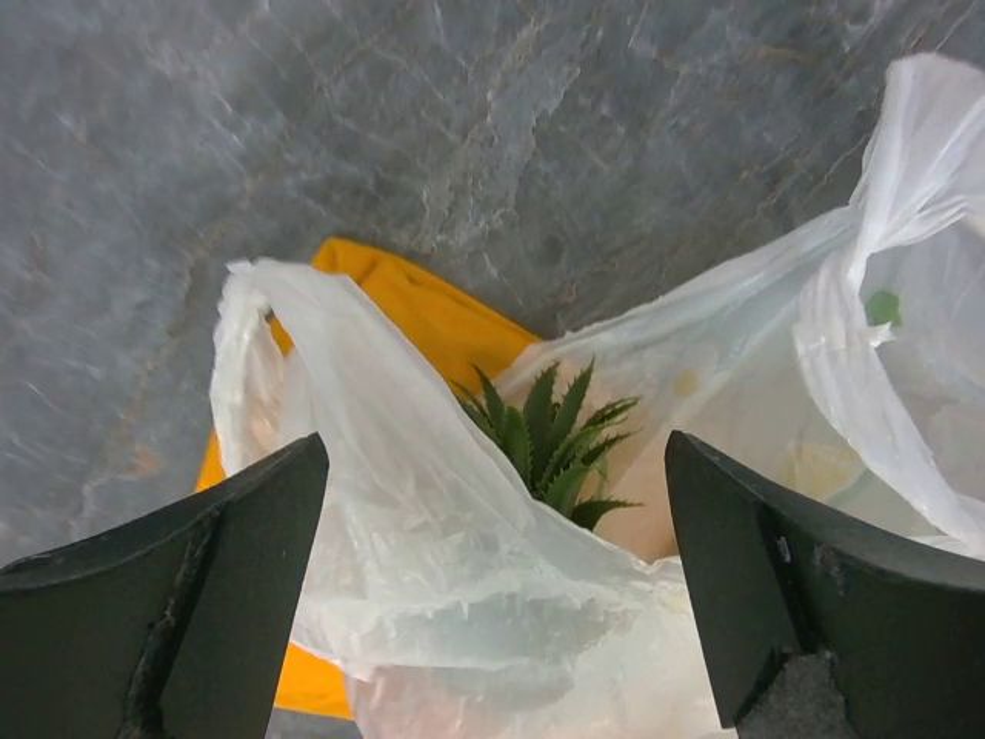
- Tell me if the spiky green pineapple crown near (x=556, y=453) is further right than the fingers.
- Yes.
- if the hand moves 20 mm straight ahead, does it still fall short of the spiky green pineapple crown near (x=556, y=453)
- Yes.
